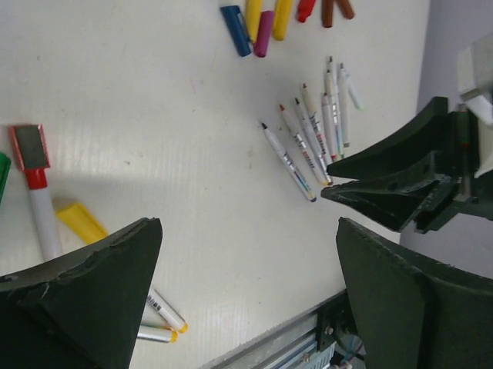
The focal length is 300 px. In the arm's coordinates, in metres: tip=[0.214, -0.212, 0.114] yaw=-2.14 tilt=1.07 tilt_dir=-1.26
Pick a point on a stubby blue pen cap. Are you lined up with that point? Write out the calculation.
Stubby blue pen cap: pixel (232, 13)
Spot straight below the gripper: (142, 200)
Error right in the picture ≈ 0.078 m
Error up in the picture ≈ 0.145 m
Picture right, in the arm's axes = (cos(yaw), sin(yaw)) = (cos(-2.14), sin(-2.14)) = (-0.539, -0.842)
Picture up, in the arm's axes = (-sin(yaw), cos(yaw)) = (0.842, -0.539)
Move = error right * picture right + error up * picture up = 0.078 * (-0.539, -0.842) + 0.145 * (0.842, -0.539) = (0.080, -0.144) m
New position = tip + move = (0.214, -0.212) + (0.080, -0.144) = (0.294, -0.356) m
Length of the move = sqrt(0.080^2 + (-0.144)^2) = 0.165 m
Lined up (within 0.02 m)? 0.165 >= 0.02, so no
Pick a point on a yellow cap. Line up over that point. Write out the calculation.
Yellow cap: pixel (75, 217)
Spot straight below the gripper: (142, 200)
Error right in the picture ≈ -0.046 m
Error up in the picture ≈ -0.004 m
Picture right, in the arm's axes = (cos(yaw), sin(yaw)) = (cos(-2.14), sin(-2.14)) = (-0.539, -0.842)
Picture up, in the arm's axes = (-sin(yaw), cos(yaw)) = (0.842, -0.539)
Move = error right * picture right + error up * picture up = -0.046 * (-0.539, -0.842) + (-0.004) * (0.842, -0.539) = (0.021, 0.041) m
New position = tip + move = (0.214, -0.212) + (0.021, 0.041) = (0.235, -0.171) m
Length of the move = sqrt(0.021^2 + 0.041^2) = 0.046 m
Lined up already (within 0.02 m)? 0.046 >= 0.02, so no
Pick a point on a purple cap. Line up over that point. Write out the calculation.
Purple cap: pixel (266, 23)
Spot straight below the gripper: (142, 200)
Error right in the picture ≈ 0.120 m
Error up in the picture ≈ 0.149 m
Picture right, in the arm's axes = (cos(yaw), sin(yaw)) = (cos(-2.14), sin(-2.14)) = (-0.539, -0.842)
Picture up, in the arm's axes = (-sin(yaw), cos(yaw)) = (0.842, -0.539)
Move = error right * picture right + error up * picture up = 0.120 * (-0.539, -0.842) + 0.149 * (0.842, -0.539) = (0.061, -0.181) m
New position = tip + move = (0.214, -0.212) + (0.061, -0.181) = (0.275, -0.393) m
Length of the move = sqrt(0.061^2 + (-0.181)^2) = 0.191 m
Lined up already (within 0.02 m)? 0.191 >= 0.02, so no
